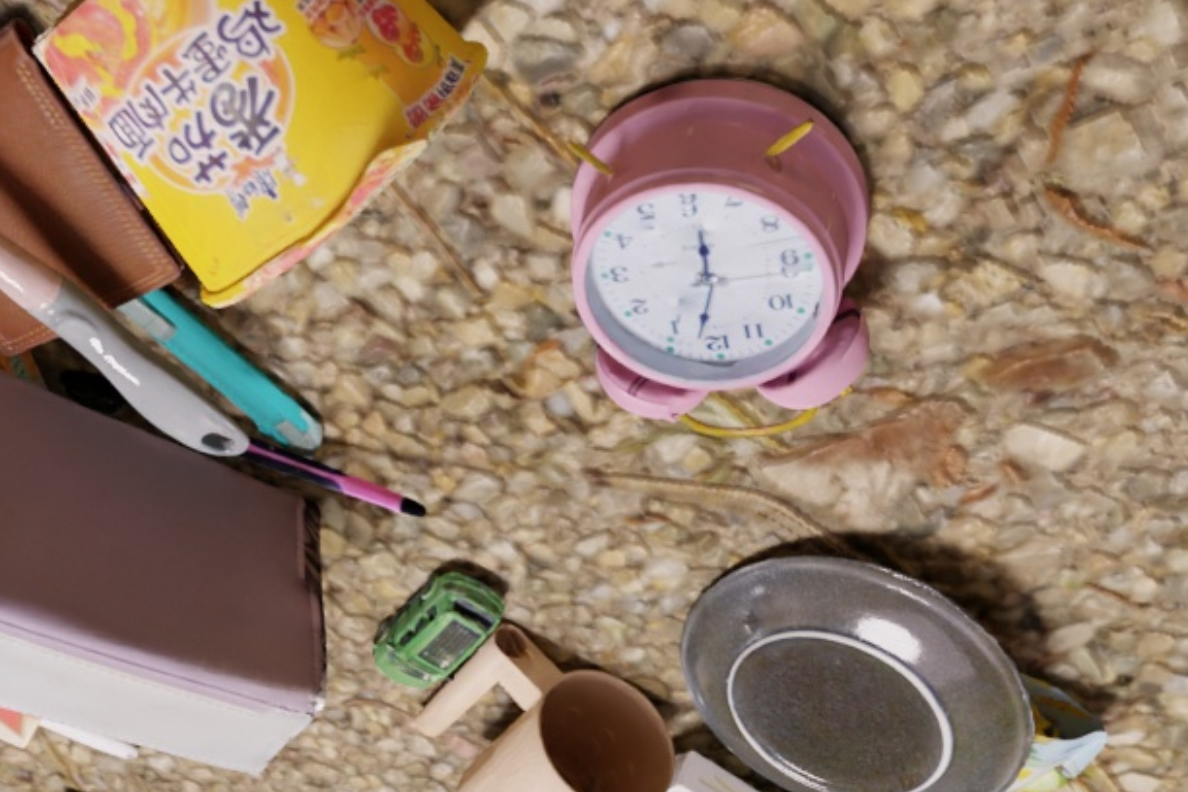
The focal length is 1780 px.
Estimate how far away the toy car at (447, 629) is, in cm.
93.2
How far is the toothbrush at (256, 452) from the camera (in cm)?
85.5
